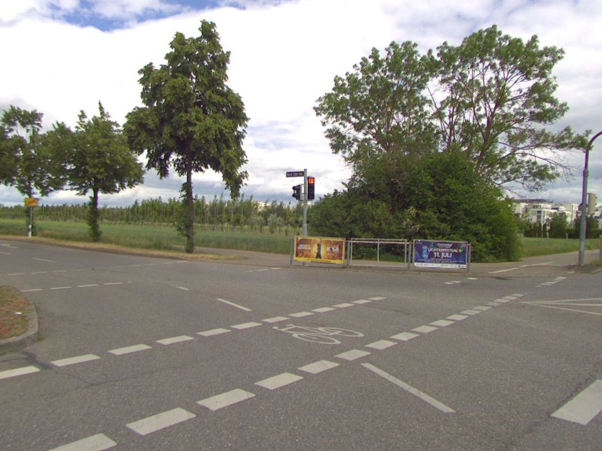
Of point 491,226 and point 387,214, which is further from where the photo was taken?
point 491,226

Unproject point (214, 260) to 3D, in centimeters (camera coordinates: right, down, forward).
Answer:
(-347, 134, 1828)

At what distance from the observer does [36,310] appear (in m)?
7.53

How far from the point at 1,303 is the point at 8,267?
995 cm

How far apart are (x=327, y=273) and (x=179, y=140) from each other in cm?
1279

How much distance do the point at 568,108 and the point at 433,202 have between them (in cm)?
1210

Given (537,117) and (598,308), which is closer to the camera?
(598,308)

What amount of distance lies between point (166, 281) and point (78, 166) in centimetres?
1992

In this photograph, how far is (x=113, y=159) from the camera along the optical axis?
2719 centimetres

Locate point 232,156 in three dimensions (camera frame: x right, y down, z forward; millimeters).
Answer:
(-3136, -3041, 21035)

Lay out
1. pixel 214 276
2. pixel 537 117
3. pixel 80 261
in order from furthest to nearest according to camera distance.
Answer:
pixel 537 117 → pixel 80 261 → pixel 214 276

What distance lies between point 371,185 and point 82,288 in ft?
59.0

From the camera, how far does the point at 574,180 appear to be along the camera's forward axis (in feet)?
93.9

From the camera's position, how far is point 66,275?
13.3 m

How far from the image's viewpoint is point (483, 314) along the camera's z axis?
860 cm

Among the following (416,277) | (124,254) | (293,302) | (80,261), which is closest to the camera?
(293,302)

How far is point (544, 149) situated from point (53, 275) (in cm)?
2647

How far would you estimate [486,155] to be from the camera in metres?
29.9

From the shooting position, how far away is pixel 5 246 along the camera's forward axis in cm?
2756

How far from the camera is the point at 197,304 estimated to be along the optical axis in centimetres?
881

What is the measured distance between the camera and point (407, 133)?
2721cm

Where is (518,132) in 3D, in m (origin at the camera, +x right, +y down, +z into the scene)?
(11.54, -4.80, 26.65)
